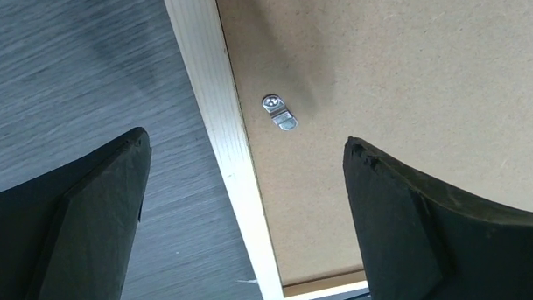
Prompt: Point to any board, then give the depth in cm.
Response: [425, 15], 15.0 cm

Prompt: Where in the image do you see any moulding, and how far from the camera (in cm)?
Response: [215, 76], 14.3 cm

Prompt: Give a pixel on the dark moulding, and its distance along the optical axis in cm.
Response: Not in this picture.

